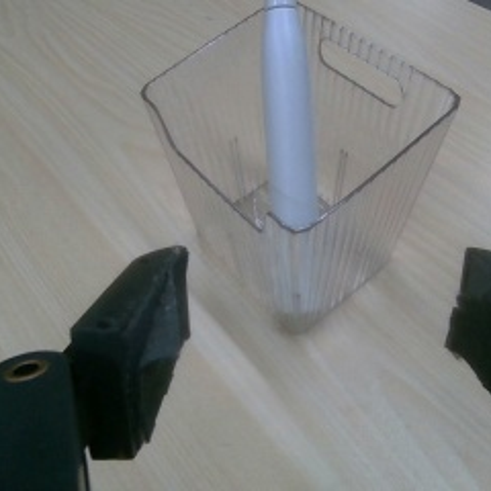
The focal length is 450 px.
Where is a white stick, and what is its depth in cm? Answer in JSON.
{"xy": [287, 95], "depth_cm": 20.3}
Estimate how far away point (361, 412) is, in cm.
22.2
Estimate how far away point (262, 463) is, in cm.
21.0
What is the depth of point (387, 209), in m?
0.198
